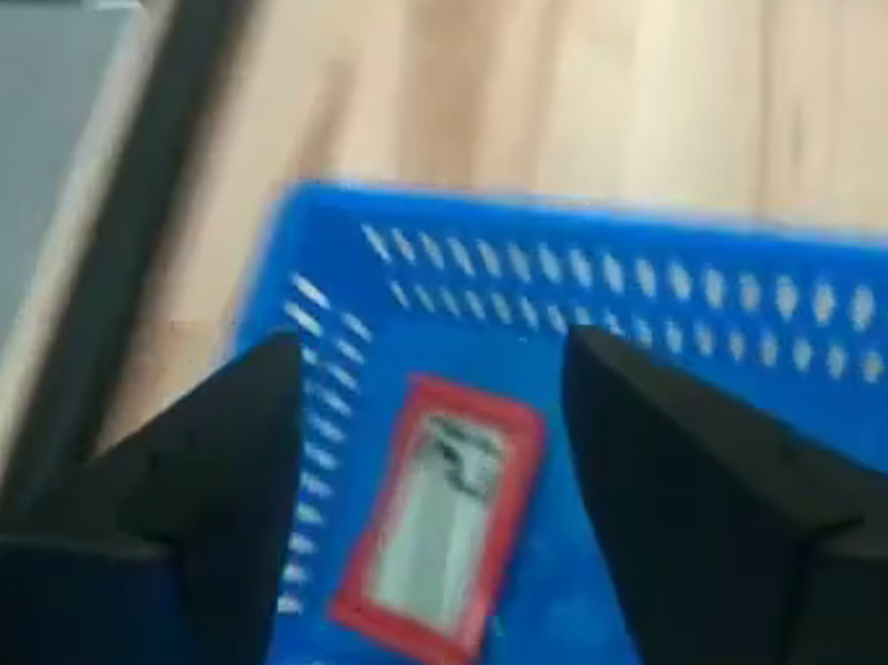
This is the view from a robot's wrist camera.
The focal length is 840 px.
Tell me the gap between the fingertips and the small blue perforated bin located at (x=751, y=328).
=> 11.5cm.
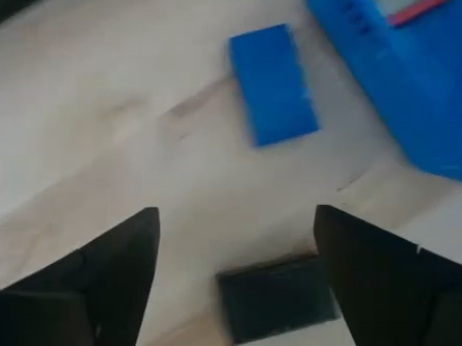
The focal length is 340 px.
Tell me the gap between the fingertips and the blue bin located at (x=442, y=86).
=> 16.5cm.
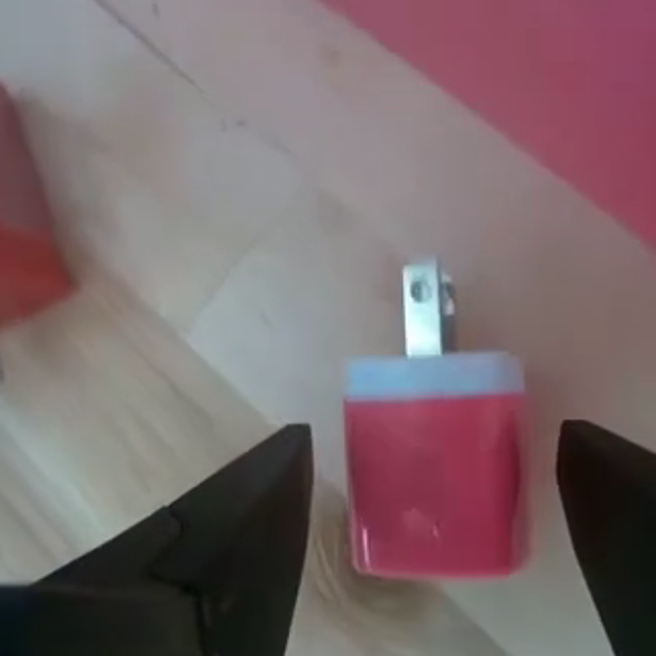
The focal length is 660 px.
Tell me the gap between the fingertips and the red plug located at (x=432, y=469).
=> 1.2cm.
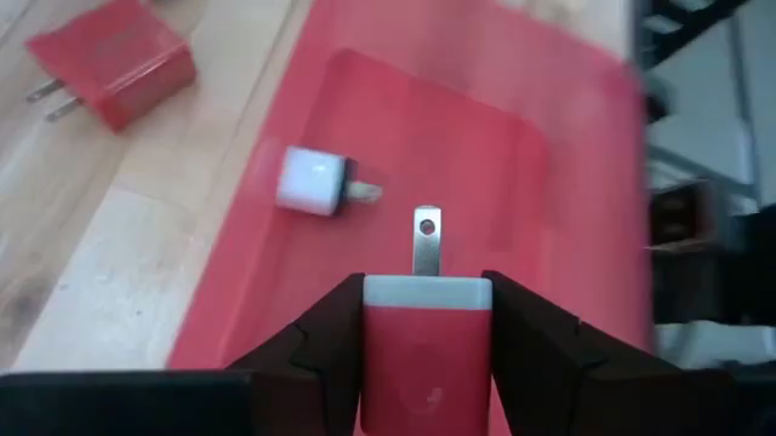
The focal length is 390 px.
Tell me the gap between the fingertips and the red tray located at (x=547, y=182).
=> 19.6cm.
